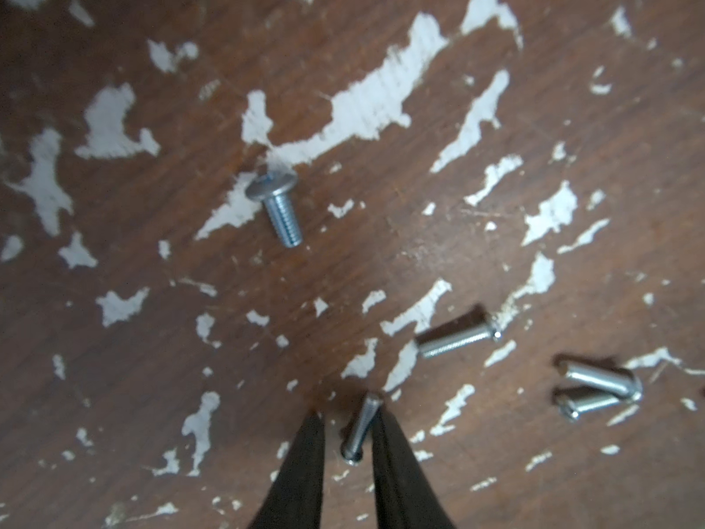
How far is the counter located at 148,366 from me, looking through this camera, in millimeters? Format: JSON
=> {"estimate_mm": 82}
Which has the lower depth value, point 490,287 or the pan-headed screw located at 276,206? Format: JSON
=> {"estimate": "pan-headed screw located at 276,206"}
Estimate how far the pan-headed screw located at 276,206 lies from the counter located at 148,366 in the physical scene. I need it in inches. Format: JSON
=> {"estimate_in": 2}
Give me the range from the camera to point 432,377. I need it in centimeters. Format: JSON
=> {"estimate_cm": 9}
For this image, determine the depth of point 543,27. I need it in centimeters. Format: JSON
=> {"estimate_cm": 6}
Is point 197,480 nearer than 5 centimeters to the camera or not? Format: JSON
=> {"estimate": false}
